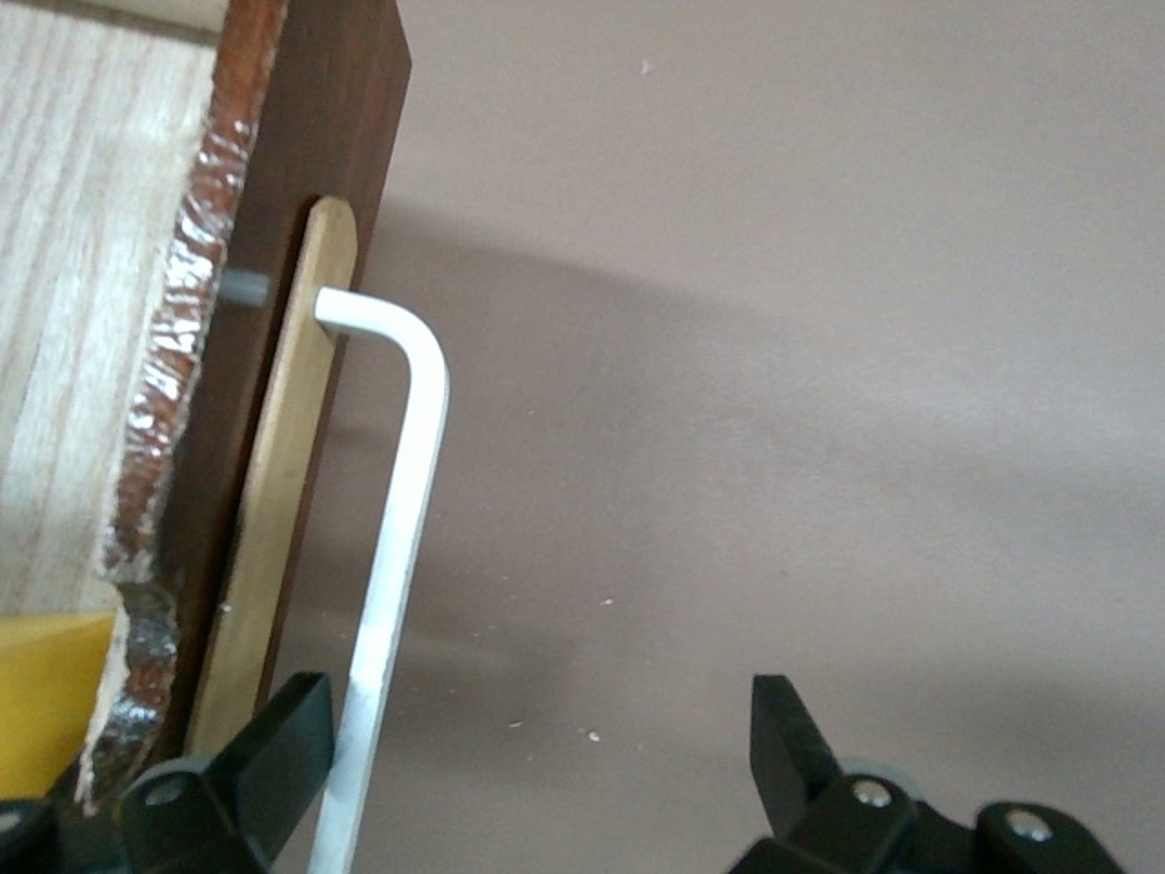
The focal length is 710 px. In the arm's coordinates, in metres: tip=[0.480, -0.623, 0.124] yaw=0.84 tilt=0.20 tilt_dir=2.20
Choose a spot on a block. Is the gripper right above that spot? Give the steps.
Block: at (46, 701)
Going straight down, the gripper lands at: (552, 625)
Offset right in the picture ≈ -0.104 m
Offset up in the picture ≈ 0.008 m (as if seen from straight overhead; perspective puts the point's pixel below the landing spot)
Picture right, in the arm's axes = (cos(yaw), sin(yaw)) = (cos(0.84), sin(0.84)) = (0.667, 0.745)
Picture up, in the arm's axes = (-sin(yaw), cos(yaw)) = (-0.745, 0.667)
Move = offset right * picture right + offset up * picture up = -0.104 * (0.667, 0.745) + 0.008 * (-0.745, 0.667) = (-0.075, -0.072) m
New position = tip + move = (0.480, -0.623) + (-0.075, -0.072) = (0.405, -0.695) m
Length of the move = sqrt((-0.075)^2 + (-0.072)^2) = 0.104 m
Lined up (within 0.02 m)? 0.104 >= 0.02, so no
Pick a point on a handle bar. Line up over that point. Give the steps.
Handle bar: at (399, 527)
Going straight down, the gripper lands at: (552, 625)
Offset right in the picture ≈ -0.028 m
Offset up in the picture ≈ 0.043 m
Picture right, in the arm's axes = (cos(yaw), sin(yaw)) = (cos(0.84), sin(0.84)) = (0.667, 0.745)
Picture up, in the arm's axes = (-sin(yaw), cos(yaw)) = (-0.745, 0.667)
Move = offset right * picture right + offset up * picture up = -0.028 * (0.667, 0.745) + 0.043 * (-0.745, 0.667) = (-0.051, 0.008) m
New position = tip + move = (0.480, -0.623) + (-0.051, 0.008) = (0.429, -0.615) m
Length of the move = sqrt((-0.051)^2 + 0.008^2) = 0.052 m
Already lined up (within 0.02 m)? 0.052 >= 0.02, so no
